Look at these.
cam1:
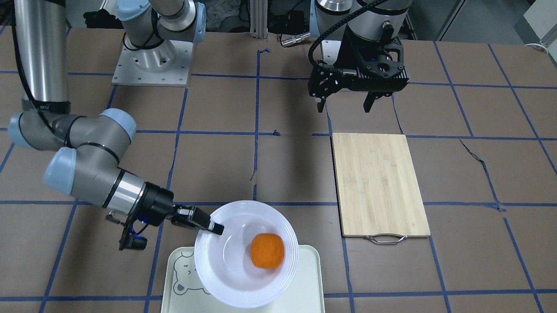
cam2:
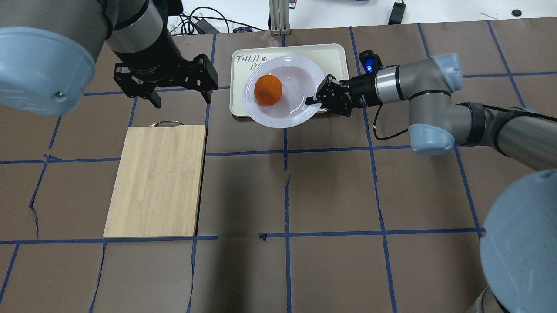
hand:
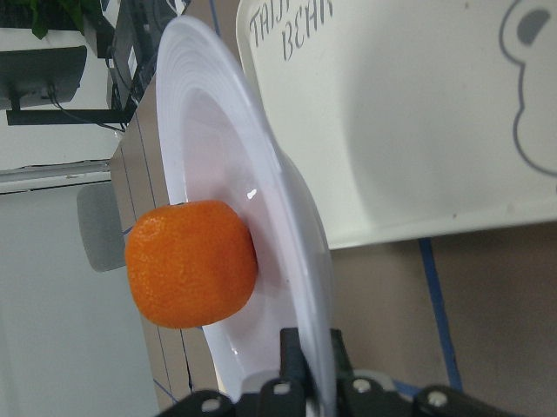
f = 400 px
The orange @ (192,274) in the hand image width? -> 6.5 cm
